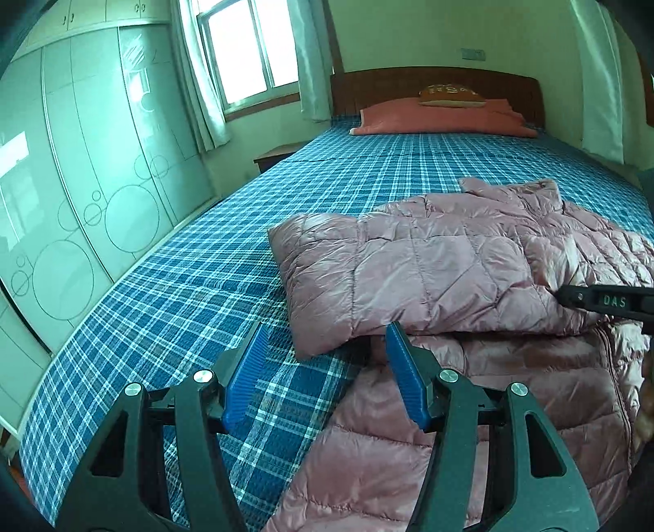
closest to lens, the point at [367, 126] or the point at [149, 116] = The point at [367, 126].
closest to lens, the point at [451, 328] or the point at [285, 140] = The point at [451, 328].
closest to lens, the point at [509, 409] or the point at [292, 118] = The point at [509, 409].
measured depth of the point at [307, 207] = 18 inches.
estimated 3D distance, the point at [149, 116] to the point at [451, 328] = 93 inches.
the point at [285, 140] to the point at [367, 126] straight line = 35 inches.
